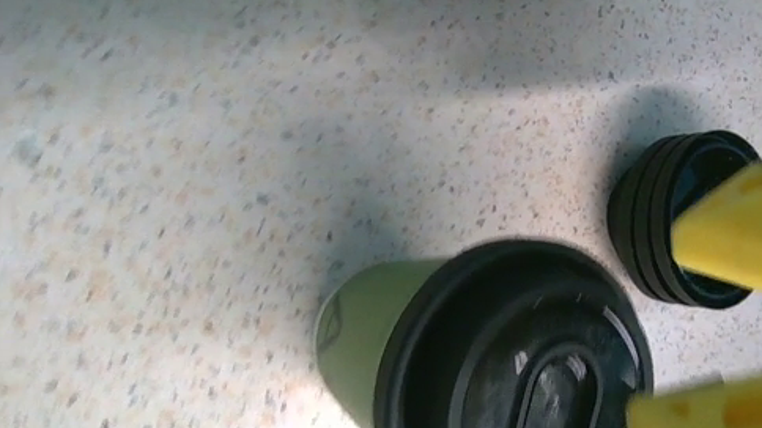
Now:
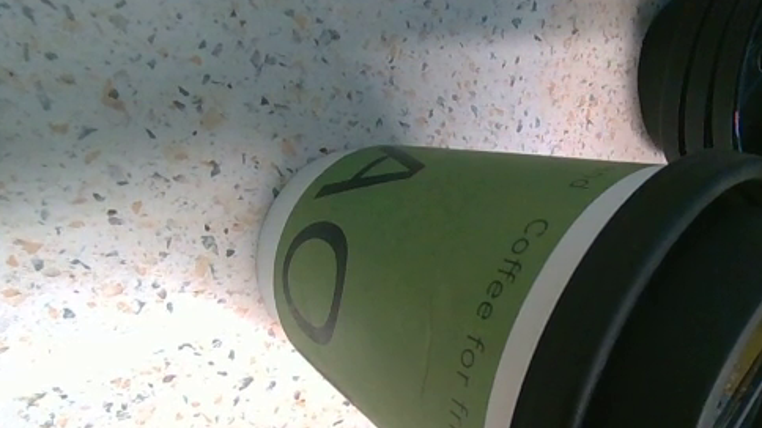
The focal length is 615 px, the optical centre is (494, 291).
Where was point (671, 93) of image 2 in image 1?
[626, 245]
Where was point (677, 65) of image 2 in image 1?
[625, 224]
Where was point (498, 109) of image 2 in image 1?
hidden
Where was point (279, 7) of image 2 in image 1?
[302, 256]
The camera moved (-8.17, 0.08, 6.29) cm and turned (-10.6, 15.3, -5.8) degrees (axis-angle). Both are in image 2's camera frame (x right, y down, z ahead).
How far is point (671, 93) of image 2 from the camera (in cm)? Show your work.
In image 1: (626, 245)
Lens distortion: small
Without the rotation = (626, 245) rotated by (10.6, -15.3, 5.8) degrees = (471, 135)
Shift in x = 471 − 671 = -200 px
Pixels from centre = 471 − 494 = -23 px
Depth = (focal length × move right − pixels from centre × move ahead) / shift = (615 × (-8.17) − (-23) × 6.29) / (-200) = (-5024.55 − (-144.67)) / (-200) = -4879.88 / (-200) = 24.4 cm
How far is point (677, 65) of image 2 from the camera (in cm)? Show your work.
In image 1: (625, 224)
Lens distortion: small
Without the rotation = (625, 224) rotated by (10.6, -15.3, 5.8) degrees = (472, 113)
Shift in x = 472 − 677 = -205 px
Pixels from centre = 472 − 494 = -22 px
Depth = (focal length × move right − pixels from centre × move ahead) / shift = (615 × (-8.17) − (-22) × 6.29) / (-205) = (-5024.55 − (-138.38)) / (-205) = -4886.17 / (-205) = 23.8 cm
